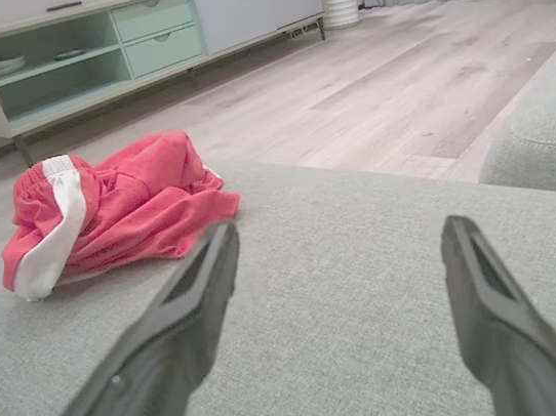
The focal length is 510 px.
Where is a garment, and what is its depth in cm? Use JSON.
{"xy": [115, 213], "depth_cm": 37.0}
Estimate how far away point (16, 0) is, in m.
2.062
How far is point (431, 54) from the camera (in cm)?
237.8
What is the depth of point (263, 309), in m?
0.302
